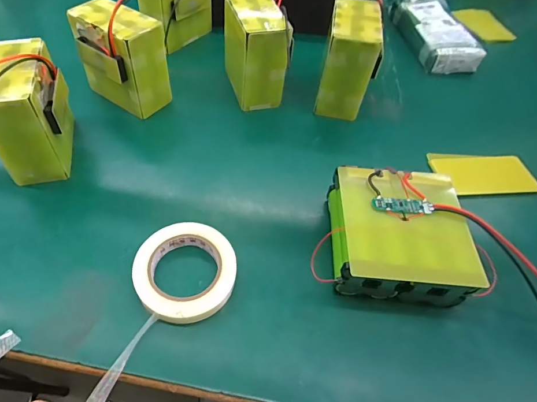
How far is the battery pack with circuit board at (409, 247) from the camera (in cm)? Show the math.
Edge pixels: (331, 258), (481, 259)
Real size ≈ 17.6 cm
Apparent size = √((481 - 331)² + (259 - 258)²) = 150 px
Focal length ≈ 360 px
Distance = focal length × real size / apparent size = 360 × 17.6 / 150 = 42.2 cm
